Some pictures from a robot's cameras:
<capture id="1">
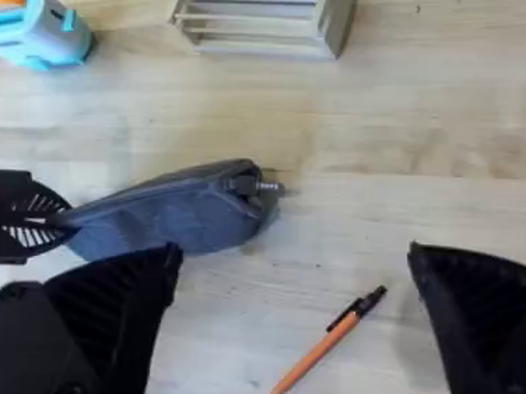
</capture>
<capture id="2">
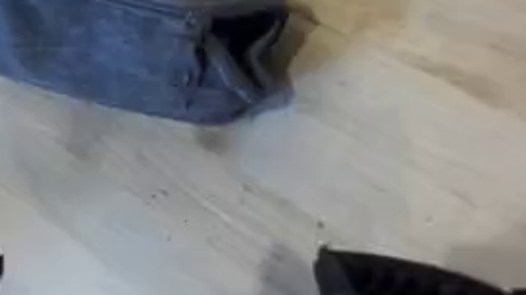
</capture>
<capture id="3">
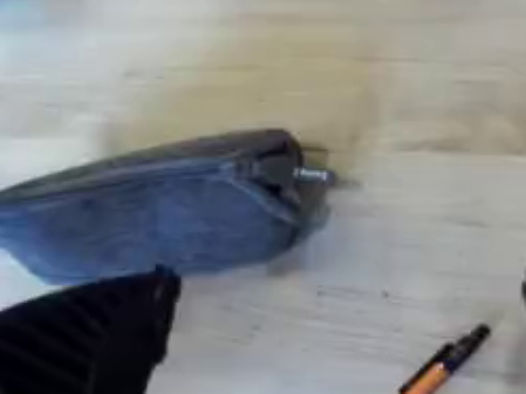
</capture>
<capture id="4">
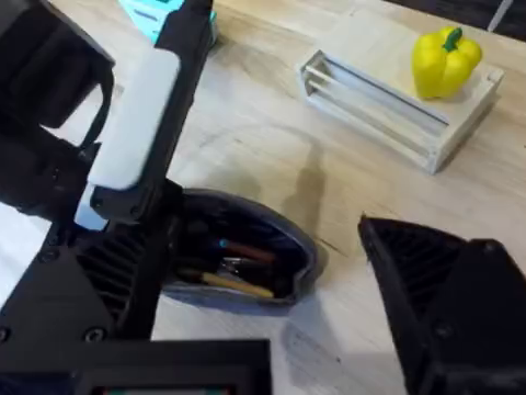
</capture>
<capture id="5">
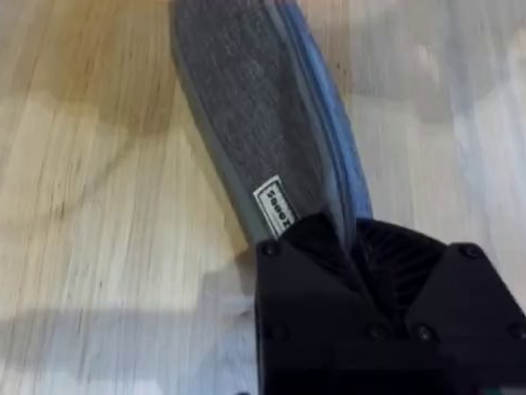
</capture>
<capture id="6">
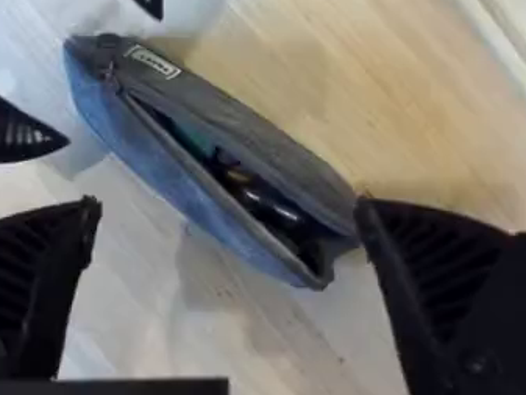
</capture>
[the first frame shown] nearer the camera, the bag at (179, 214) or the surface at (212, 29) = bag at (179, 214)
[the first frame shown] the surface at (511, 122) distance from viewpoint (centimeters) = 44.0
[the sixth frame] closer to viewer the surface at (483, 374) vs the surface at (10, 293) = surface at (483, 374)
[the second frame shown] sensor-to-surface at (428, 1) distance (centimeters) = 38.1
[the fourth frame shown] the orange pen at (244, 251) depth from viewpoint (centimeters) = 40.8
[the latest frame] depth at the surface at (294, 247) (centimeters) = 38.0
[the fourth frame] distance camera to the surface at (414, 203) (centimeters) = 42.4
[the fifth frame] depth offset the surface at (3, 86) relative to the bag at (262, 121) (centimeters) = 3.5
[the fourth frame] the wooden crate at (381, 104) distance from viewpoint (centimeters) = 44.9
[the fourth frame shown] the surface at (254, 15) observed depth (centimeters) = 57.7
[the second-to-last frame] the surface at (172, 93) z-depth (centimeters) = 28.1
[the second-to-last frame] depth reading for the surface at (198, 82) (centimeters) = 24.2
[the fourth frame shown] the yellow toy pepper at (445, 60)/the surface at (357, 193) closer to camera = yellow toy pepper at (445, 60)
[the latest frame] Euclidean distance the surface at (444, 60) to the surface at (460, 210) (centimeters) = 10.9
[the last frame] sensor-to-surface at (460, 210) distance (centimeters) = 41.8
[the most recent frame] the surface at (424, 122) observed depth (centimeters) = 42.0
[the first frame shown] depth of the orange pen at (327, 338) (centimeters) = 45.8
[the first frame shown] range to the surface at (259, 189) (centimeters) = 49.8
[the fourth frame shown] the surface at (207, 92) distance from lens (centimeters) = 55.0
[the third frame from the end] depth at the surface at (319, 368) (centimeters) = 39.4
